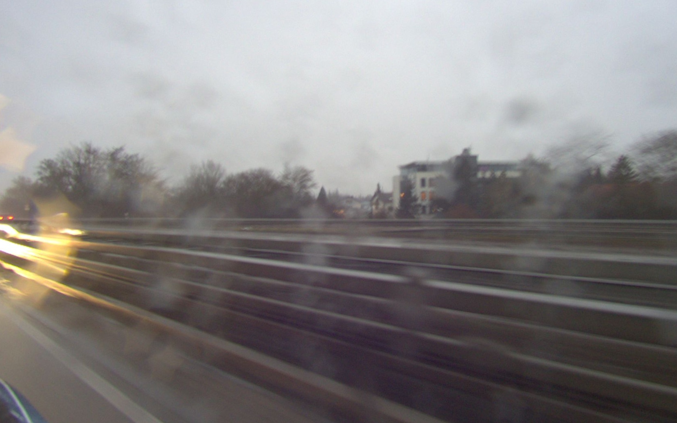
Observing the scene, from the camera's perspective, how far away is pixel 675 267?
2.76 m

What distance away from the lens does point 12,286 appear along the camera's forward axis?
845cm

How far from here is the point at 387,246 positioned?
14.1 ft

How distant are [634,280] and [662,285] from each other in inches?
8.1

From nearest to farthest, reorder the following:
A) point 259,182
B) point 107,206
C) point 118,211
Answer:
point 118,211
point 107,206
point 259,182

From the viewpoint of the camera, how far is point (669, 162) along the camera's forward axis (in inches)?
1307

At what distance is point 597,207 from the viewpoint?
29532mm

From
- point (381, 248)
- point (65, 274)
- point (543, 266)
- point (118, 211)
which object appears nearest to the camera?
point (543, 266)

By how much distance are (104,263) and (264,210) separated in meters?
60.6

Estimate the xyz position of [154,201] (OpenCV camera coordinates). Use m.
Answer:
(-21.70, -1.20, 48.12)

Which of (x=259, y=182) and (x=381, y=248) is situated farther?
(x=259, y=182)

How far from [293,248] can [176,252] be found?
7049 mm

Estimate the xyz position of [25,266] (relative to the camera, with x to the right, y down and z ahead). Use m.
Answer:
(-8.20, 1.40, 10.72)

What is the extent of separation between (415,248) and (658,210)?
1229 inches

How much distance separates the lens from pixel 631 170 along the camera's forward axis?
121 ft

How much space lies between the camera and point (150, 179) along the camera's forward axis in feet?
156

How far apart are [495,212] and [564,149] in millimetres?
46137

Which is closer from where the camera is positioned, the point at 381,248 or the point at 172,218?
the point at 381,248

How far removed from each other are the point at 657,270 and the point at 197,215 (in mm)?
39136

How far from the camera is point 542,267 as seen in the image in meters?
3.32

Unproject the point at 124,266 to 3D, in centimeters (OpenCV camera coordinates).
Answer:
(-513, 129, 981)

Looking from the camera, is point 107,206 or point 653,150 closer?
point 653,150

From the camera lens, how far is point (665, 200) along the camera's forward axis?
2679 centimetres
